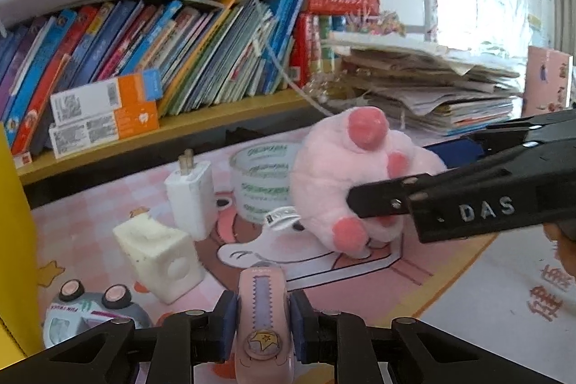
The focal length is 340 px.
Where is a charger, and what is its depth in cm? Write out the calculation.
Location: (190, 187)
Edge pixels: (185, 151), (196, 240)
Span in the image = √((196 − 185)² + (240 − 151)²) = 90 px
Real span ≈ 7.1 cm
Depth = focal length × real span ÷ span in the image = 340 × 7.1 ÷ 90 = 26.8 cm
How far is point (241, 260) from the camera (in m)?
0.240
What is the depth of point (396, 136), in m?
0.185
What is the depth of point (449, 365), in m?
0.064
